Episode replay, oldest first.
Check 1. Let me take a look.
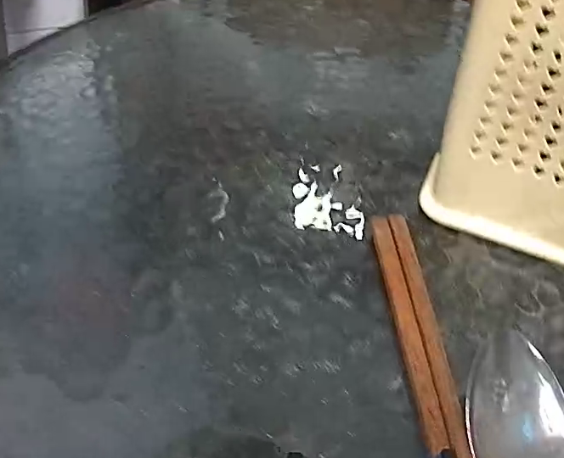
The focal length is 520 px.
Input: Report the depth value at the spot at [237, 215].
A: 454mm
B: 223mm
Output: B
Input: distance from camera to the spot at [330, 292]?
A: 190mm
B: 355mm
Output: A
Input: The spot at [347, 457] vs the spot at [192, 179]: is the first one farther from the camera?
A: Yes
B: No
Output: B
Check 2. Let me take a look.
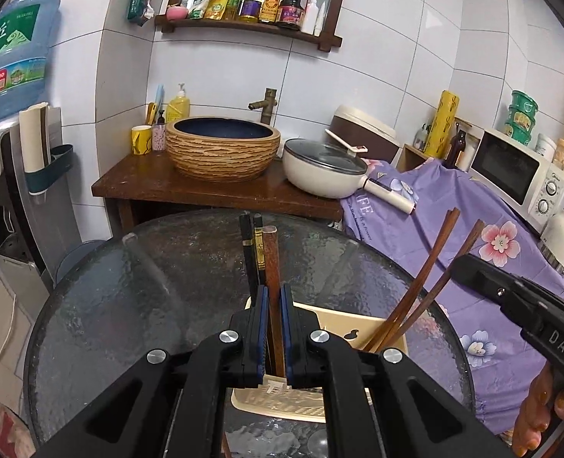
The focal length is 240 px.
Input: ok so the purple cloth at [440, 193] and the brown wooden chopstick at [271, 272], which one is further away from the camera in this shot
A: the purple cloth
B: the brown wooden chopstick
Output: A
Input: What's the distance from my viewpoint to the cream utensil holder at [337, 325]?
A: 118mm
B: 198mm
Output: B
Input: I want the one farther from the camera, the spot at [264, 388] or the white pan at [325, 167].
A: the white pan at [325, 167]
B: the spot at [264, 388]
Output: A
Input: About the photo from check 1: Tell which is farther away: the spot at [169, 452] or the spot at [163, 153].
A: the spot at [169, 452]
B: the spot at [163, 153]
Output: B
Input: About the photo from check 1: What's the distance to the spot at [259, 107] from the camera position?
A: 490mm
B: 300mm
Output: B
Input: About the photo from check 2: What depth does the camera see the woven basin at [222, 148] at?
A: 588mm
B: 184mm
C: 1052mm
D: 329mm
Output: A
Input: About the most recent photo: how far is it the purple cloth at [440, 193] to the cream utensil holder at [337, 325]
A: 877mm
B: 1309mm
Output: A
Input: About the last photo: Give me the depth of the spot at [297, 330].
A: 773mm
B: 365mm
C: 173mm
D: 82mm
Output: D
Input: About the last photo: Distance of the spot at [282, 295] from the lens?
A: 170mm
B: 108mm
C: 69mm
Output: B
